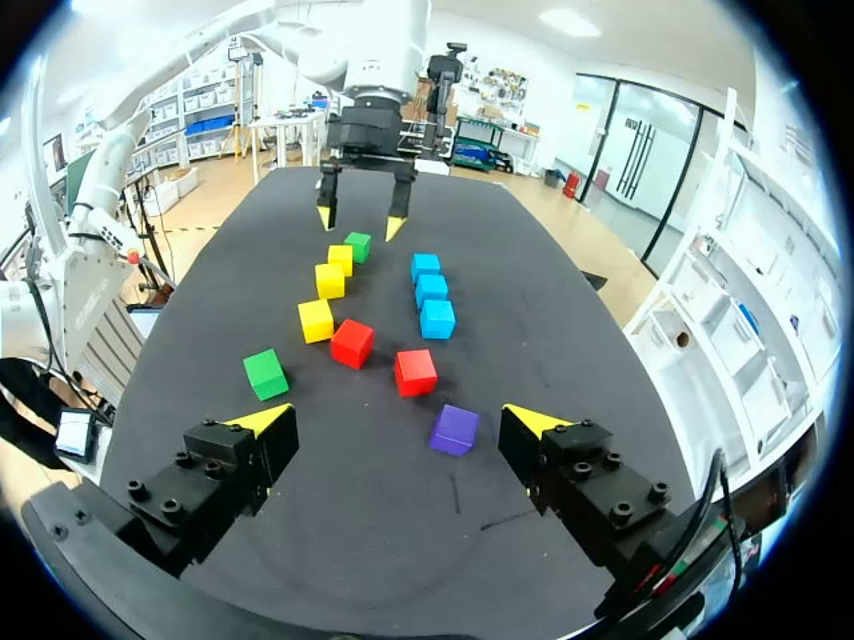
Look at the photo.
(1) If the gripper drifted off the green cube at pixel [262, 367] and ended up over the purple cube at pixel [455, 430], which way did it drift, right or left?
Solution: right
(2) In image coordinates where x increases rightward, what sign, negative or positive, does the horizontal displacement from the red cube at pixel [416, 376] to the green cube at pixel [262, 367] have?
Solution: negative
